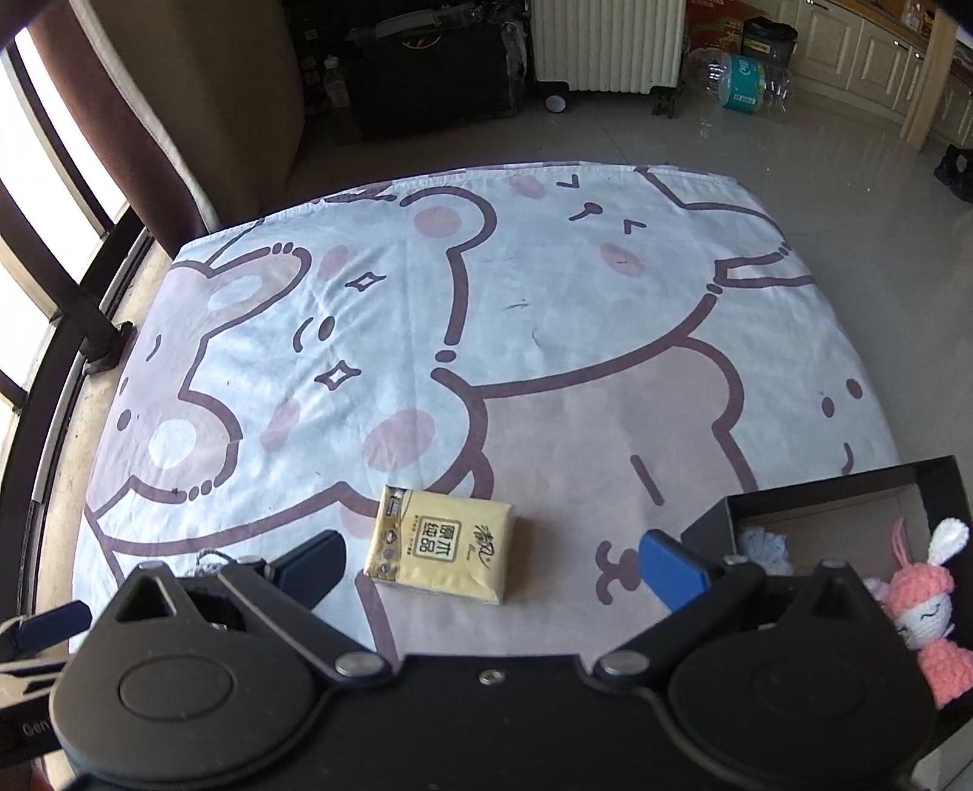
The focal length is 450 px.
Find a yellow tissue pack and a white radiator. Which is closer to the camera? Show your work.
Yellow tissue pack: at (441, 550), depth ≈ 23.0 cm
White radiator: at (603, 42), depth ≈ 72.1 cm
Compare the depths: 23.0 < 72.1
Closer to the camera: yellow tissue pack
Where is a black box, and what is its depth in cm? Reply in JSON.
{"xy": [822, 488], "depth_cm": 19.4}
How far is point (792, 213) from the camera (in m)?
0.665
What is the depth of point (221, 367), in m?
0.345
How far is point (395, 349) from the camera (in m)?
0.330
